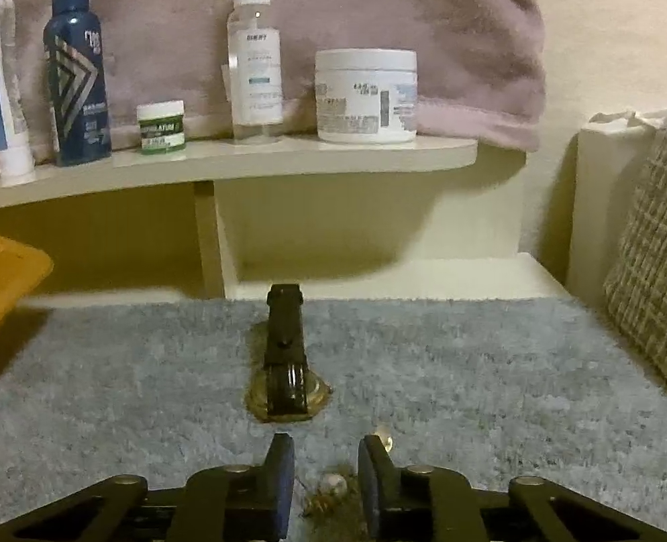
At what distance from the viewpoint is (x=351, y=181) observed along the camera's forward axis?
0.367m

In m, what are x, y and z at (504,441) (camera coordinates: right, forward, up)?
(0.069, 0.183, -0.067)

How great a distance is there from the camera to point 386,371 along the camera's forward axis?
0.232 m

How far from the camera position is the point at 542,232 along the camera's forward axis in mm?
414

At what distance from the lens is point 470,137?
12.84 inches

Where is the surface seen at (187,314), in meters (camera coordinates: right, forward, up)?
(-0.086, 0.286, -0.025)

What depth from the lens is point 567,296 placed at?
323 millimetres

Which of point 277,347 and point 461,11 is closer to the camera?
point 277,347

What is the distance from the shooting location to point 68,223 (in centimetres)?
35.8

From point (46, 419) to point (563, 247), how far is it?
16.45 inches

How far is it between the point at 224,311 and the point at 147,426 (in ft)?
0.333

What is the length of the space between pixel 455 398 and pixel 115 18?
327 millimetres

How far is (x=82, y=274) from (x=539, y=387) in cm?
34.1

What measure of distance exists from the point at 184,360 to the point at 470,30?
28.1 centimetres

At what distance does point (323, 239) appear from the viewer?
381 mm

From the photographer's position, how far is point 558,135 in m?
0.390

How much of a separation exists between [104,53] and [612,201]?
393 millimetres

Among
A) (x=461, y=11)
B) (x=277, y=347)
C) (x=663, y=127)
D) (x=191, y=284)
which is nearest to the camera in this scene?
(x=277, y=347)

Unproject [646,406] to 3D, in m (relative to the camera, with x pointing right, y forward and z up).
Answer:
(0.147, 0.194, -0.060)

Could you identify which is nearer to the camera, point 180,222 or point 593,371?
point 593,371

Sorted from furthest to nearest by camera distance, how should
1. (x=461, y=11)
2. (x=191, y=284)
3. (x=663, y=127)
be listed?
(x=191, y=284)
(x=461, y=11)
(x=663, y=127)

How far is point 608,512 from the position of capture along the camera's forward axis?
68 millimetres

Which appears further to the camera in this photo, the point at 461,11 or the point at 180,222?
the point at 180,222
